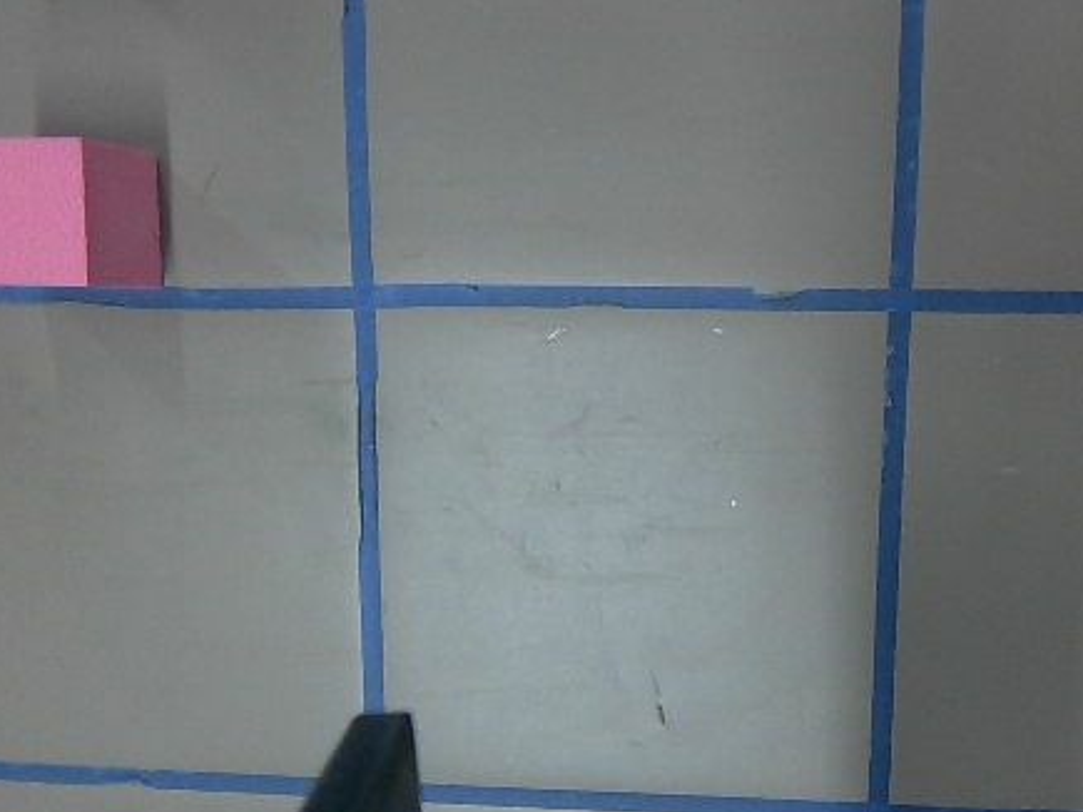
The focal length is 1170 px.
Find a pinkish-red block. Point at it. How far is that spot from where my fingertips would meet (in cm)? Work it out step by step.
Where the fingertips would meet: pixel (766, 729), depth ≈ 15.9 cm
Pinkish-red block: pixel (46, 207), depth ≈ 47.3 cm
Ahead = object depth − fingertip depth = 47.3 − 15.9 = 31.4 cm
Right of the fingertips ≈ -27.1 cm
Down from the fingertips ≈ -13.6 cm
Straight-line distance = √(ahead² + right² + down²) = √(31.4² + (-27.1)² + (-13.6)²) = 43.7 cm
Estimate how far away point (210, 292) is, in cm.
53.3
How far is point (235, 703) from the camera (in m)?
0.564
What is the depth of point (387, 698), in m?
0.557
